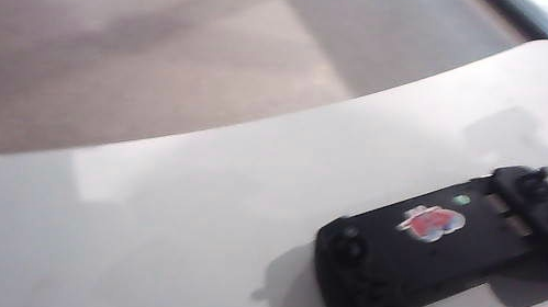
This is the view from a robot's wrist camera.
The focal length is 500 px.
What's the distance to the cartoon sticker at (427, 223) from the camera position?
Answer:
It's about 0.394 metres away.
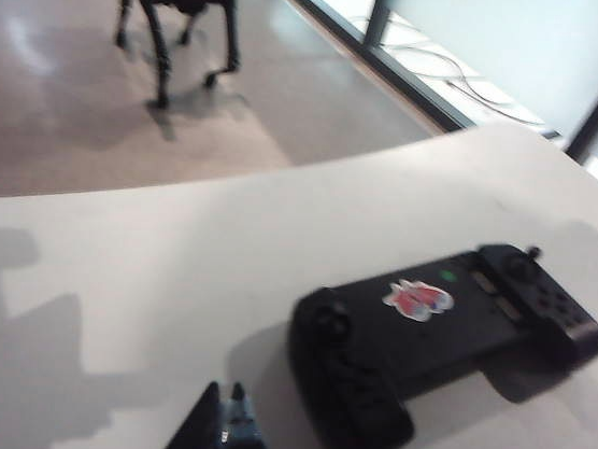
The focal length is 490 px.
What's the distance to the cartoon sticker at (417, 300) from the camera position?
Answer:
It's about 0.355 metres away.
